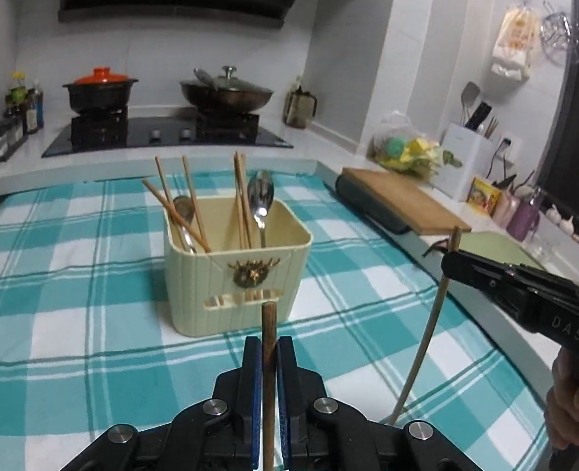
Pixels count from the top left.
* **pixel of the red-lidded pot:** x=100, y=88
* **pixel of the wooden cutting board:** x=405, y=197
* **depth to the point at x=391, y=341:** 41.0 cm
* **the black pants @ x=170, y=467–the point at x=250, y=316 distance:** not in frame
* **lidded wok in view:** yes
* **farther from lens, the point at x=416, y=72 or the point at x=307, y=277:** the point at x=416, y=72
